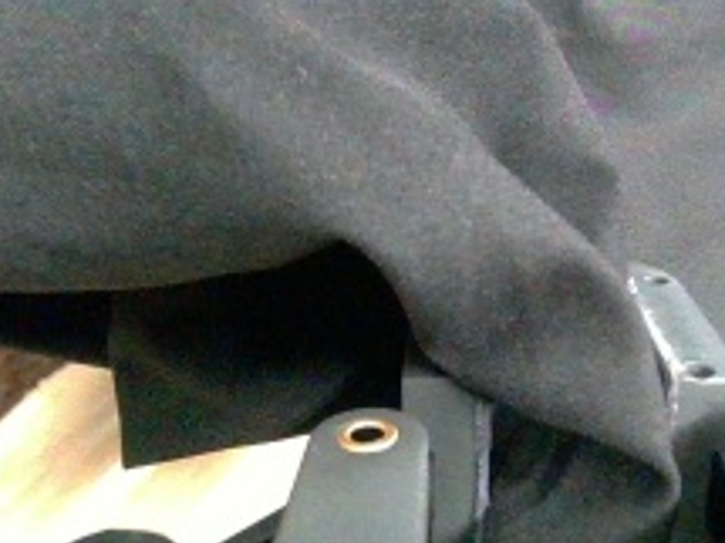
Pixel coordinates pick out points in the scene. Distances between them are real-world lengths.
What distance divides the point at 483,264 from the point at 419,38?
28 mm

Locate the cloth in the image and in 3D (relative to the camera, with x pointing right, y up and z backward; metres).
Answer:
(322, 82), at (-0.004, 0.020, -0.078)

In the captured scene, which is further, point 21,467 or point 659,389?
point 21,467

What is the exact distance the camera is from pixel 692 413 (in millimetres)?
73

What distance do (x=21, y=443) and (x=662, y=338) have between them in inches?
9.26

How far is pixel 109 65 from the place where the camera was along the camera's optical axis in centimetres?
8.2

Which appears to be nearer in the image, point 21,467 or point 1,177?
point 1,177

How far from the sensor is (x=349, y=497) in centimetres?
6.4

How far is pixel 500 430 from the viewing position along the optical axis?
8.6 cm

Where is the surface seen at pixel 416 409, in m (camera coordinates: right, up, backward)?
(0.006, -0.015, -0.080)

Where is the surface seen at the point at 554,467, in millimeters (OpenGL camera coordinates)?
(22, -22, -81)

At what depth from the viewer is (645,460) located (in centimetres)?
7.1

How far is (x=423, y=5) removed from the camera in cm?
8.4

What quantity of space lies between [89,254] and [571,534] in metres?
0.06

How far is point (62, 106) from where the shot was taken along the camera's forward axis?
3.25 inches

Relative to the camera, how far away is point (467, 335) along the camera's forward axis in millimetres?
77

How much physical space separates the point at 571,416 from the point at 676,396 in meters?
0.01
